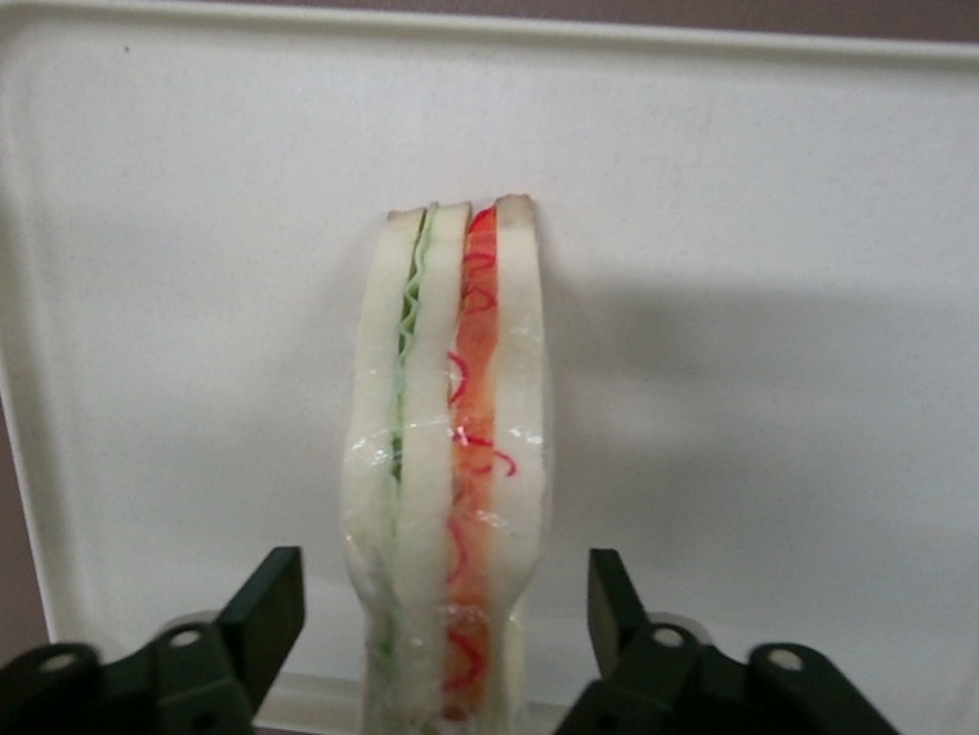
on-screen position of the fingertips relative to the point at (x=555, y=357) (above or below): below
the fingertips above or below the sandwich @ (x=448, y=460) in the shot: below
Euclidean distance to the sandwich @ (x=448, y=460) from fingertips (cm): 5.1
